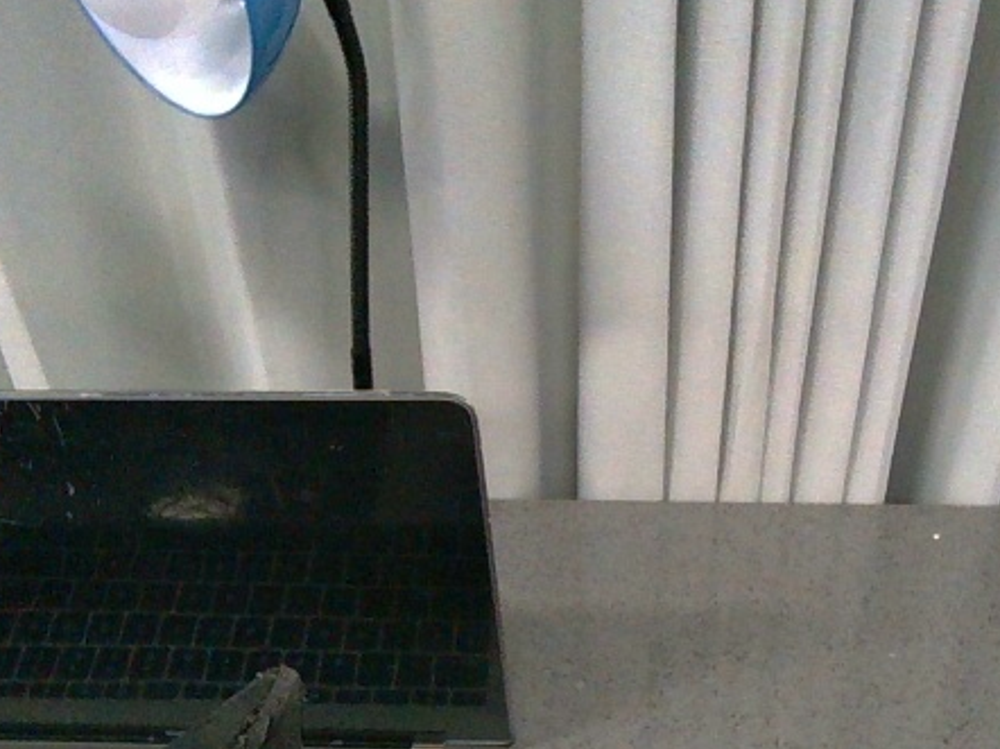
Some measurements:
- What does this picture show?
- An open laptop with a dark screen sits on a grey speckled surface, with a blue lamp on a black stem and pale curtains behind it and a dark gripper tip at the bottom edge.
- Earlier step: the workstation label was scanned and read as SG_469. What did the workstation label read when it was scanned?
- SG_469
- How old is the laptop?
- The photo can't show the laptop's age, so I can't tell.
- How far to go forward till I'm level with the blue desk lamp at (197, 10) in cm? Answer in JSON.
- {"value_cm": 33.2}
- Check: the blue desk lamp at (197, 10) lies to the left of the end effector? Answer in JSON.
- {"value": true}
